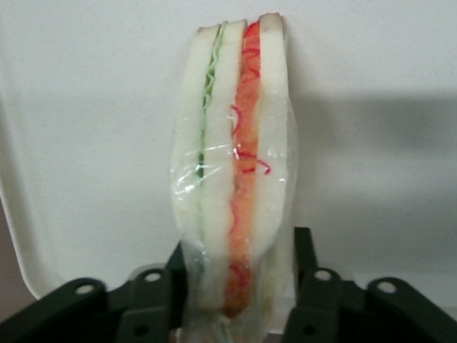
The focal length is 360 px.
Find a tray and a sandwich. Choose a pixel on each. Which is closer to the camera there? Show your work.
Tray: pixel (425, 11), depth ≈ 18.2 cm
Sandwich: pixel (233, 171), depth ≈ 13.4 cm
Compare the depths: 13.4 < 18.2
Closer to the camera: sandwich
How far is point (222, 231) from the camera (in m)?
0.128
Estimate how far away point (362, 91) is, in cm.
19.6
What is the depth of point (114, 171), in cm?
23.3
